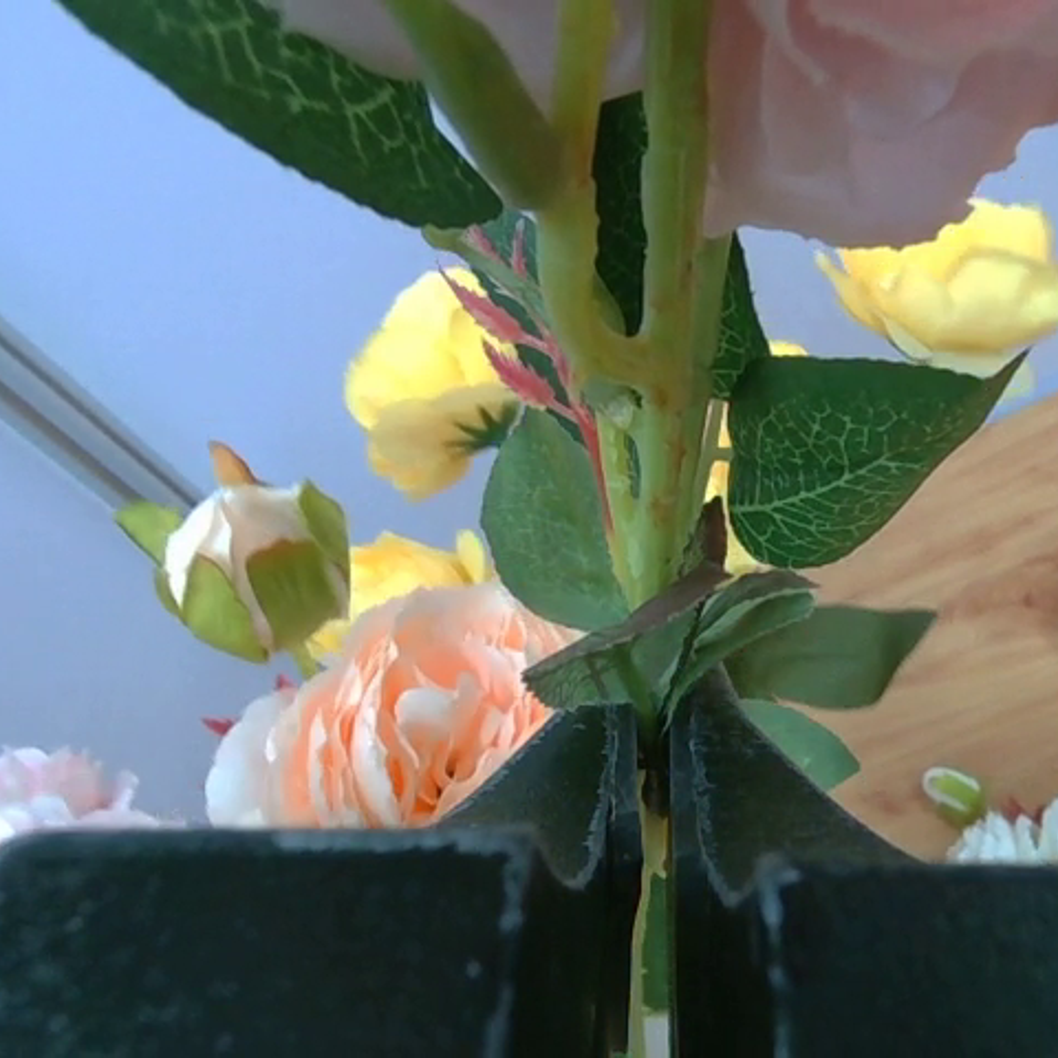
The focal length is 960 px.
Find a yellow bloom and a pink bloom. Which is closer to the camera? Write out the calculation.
Yellow bloom: pixel (426, 395), depth: about 21.5 cm
Pink bloom: pixel (880, 100), depth: about 7.4 cm
Compare the depths: 7.4 < 21.5
Closer to the camera: pink bloom
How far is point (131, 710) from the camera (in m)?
0.52
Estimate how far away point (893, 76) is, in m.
0.07
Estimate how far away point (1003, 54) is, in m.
0.07
